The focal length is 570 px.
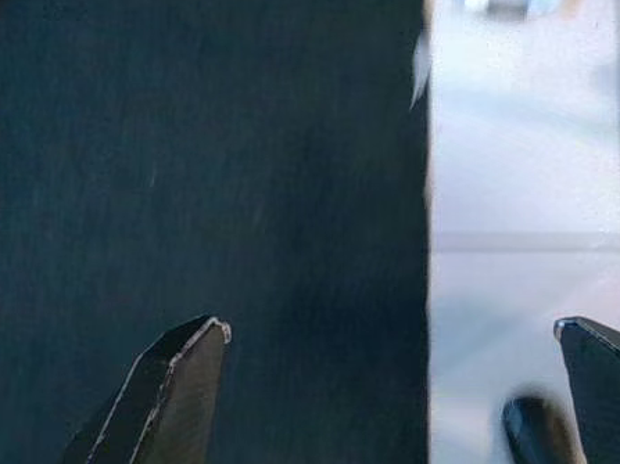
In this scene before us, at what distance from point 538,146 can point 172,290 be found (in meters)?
0.472

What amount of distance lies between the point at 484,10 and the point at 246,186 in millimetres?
358

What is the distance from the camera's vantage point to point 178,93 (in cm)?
76.1

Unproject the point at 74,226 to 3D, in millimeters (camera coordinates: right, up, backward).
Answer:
(-309, 6, -772)

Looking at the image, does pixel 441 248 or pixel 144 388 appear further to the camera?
pixel 441 248

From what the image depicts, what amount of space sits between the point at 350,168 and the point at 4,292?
1.612 ft

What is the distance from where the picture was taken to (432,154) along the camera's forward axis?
660mm

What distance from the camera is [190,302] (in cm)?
70.4

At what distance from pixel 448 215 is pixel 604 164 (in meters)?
0.185

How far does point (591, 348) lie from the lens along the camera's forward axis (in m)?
0.096

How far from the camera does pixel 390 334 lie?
2.084 feet

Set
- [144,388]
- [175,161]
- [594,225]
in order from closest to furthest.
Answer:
[144,388] → [594,225] → [175,161]

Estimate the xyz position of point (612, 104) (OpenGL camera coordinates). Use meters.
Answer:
(0.347, 0.147, -0.627)

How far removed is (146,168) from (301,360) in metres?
0.323

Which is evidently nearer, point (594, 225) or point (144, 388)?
point (144, 388)

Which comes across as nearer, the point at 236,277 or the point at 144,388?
the point at 144,388

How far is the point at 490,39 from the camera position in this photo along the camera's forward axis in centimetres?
66.8

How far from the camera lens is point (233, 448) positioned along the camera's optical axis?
0.658 meters

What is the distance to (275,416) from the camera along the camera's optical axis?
65.1 cm

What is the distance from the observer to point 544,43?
2.146ft

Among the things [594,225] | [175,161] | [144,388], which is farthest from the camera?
[175,161]

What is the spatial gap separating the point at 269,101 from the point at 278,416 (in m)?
0.383

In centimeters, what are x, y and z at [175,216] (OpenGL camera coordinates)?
(-16.8, 1.8, -73.0)
